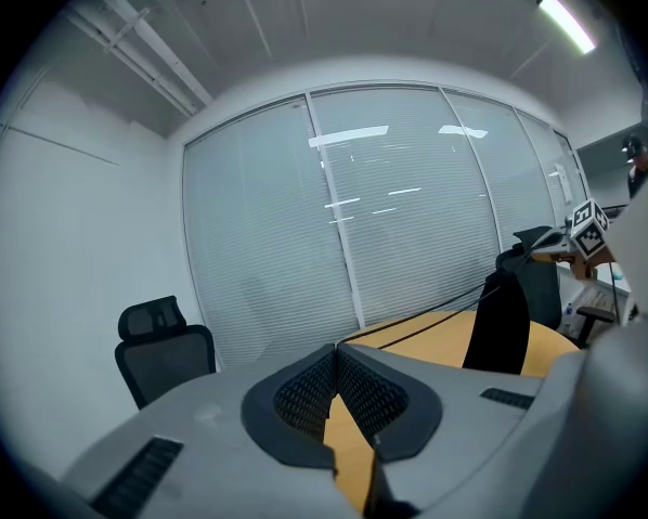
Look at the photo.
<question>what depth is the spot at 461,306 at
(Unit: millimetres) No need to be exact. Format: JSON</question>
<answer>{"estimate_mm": 829}</answer>
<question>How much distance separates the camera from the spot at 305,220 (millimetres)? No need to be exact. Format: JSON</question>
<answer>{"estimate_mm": 914}</answer>
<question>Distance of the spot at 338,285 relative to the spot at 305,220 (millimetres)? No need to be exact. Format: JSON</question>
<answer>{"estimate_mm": 414}</answer>
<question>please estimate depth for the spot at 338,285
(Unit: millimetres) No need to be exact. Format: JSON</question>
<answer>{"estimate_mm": 903}</answer>
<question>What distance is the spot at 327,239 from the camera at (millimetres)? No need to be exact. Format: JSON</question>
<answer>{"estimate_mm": 904}</answer>
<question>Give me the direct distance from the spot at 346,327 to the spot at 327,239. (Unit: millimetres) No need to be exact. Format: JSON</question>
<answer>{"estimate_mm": 520}</answer>
